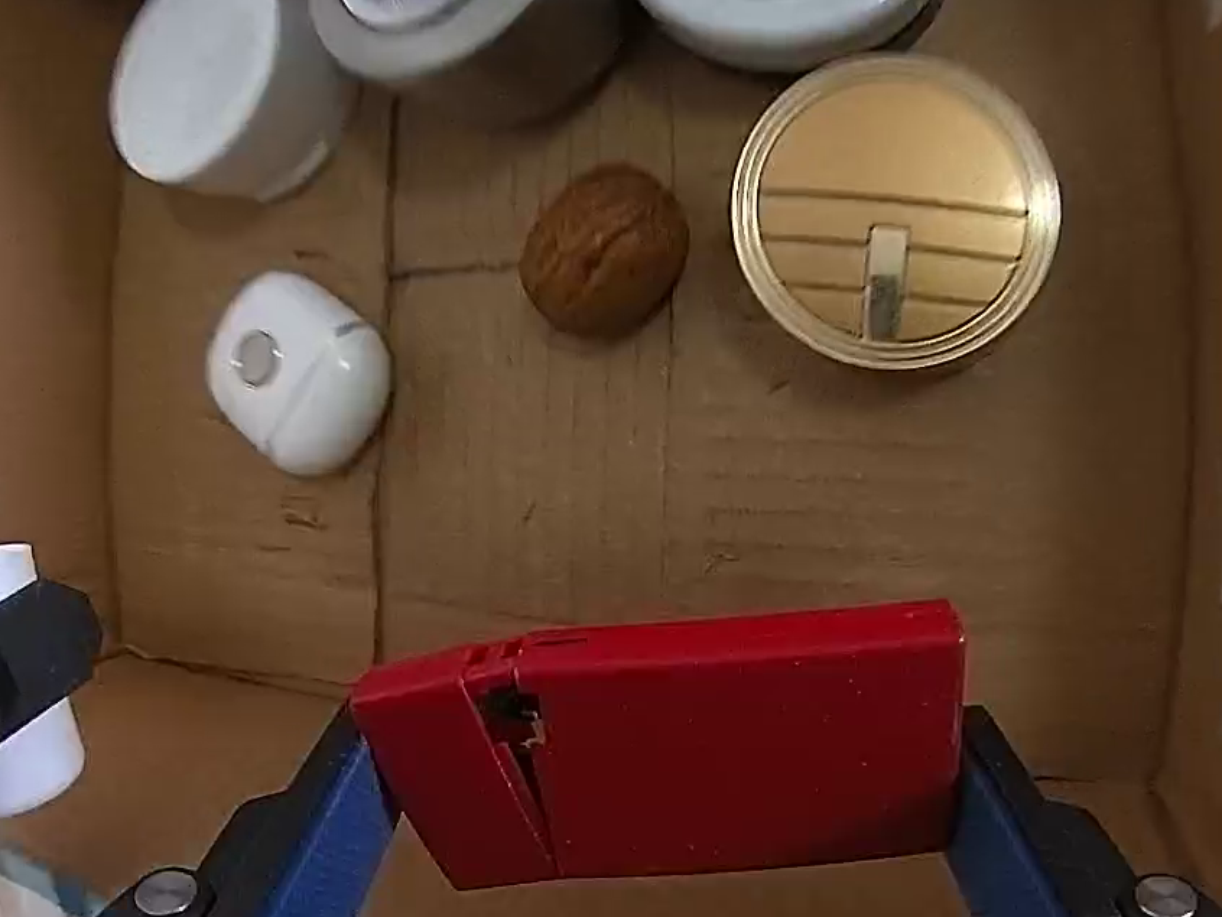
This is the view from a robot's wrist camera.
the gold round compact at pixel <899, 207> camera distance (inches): 6
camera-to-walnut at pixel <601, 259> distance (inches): 8
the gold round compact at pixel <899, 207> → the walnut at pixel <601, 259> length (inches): 3
